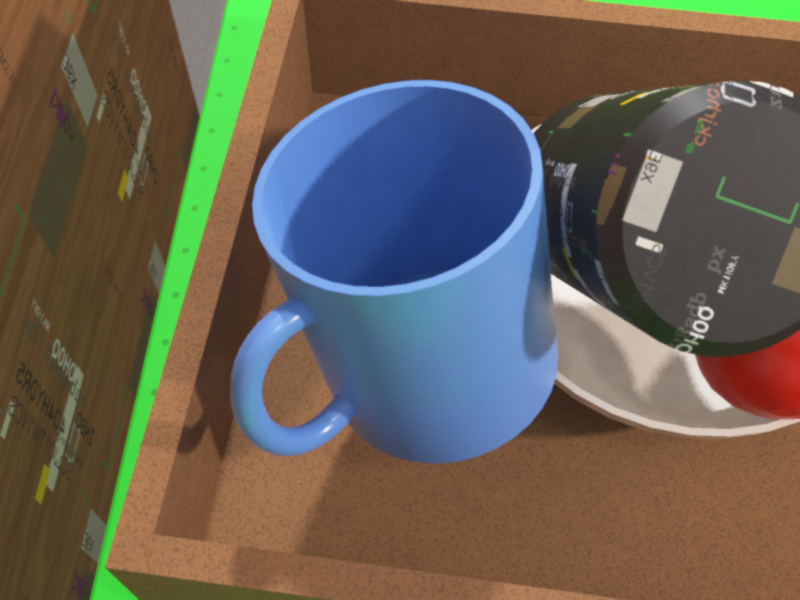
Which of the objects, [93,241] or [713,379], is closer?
[713,379]

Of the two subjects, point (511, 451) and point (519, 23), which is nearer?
point (511, 451)

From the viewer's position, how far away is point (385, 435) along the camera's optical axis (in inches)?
13.19

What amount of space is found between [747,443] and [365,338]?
21.9 centimetres

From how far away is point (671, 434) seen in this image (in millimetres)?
365

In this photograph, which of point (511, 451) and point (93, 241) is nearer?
point (511, 451)

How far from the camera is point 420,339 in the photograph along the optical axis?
279 millimetres

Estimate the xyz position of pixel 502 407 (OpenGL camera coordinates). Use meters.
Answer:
(0.036, -0.038, -0.324)

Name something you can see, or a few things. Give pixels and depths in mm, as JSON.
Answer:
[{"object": "jar", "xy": [680, 211], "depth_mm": 269}]

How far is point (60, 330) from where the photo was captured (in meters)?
0.659

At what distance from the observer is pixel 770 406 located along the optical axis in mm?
340

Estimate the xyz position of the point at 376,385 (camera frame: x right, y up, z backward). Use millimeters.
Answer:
(-8, -28, -305)

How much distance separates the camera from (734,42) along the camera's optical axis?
1.468 feet

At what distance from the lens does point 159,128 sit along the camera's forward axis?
867mm

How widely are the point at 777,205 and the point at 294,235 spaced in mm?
158

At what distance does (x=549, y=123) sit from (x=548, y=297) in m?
0.090

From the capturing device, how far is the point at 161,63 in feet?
2.827

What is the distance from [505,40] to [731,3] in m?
0.183
